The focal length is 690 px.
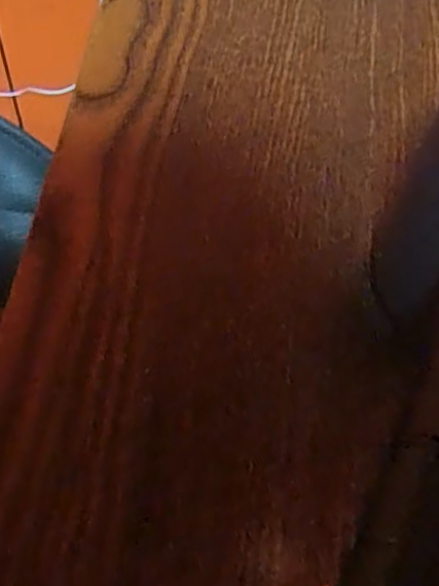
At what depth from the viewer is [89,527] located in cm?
20.0

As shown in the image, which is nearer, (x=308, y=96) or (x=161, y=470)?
(x=161, y=470)

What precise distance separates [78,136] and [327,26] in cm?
12.0

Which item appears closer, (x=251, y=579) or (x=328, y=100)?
(x=251, y=579)

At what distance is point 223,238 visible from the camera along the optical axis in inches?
9.75

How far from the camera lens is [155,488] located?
0.677 ft

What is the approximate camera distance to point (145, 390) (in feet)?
0.73

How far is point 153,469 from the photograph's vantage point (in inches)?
8.21

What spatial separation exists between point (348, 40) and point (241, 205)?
0.313 ft

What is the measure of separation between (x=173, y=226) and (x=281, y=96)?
0.07 m

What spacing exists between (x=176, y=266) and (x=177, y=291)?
1.0cm

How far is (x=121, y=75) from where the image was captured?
0.27 metres

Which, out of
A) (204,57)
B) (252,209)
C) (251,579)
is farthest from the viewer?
(204,57)

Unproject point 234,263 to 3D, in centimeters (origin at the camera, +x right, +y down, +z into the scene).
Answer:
(0.5, -1.1, 24.4)

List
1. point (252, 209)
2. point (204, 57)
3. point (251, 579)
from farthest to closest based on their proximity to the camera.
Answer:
point (204, 57), point (252, 209), point (251, 579)

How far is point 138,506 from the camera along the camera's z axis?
204 millimetres

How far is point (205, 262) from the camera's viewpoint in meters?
0.24

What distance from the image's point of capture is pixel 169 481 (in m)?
0.21

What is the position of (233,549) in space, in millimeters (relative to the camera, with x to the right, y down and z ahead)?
(4, 73, 202)

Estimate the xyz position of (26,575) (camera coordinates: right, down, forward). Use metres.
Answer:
(-0.054, 0.079, 0.194)

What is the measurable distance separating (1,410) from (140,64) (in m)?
0.15

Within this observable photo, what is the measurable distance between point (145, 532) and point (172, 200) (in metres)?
0.12
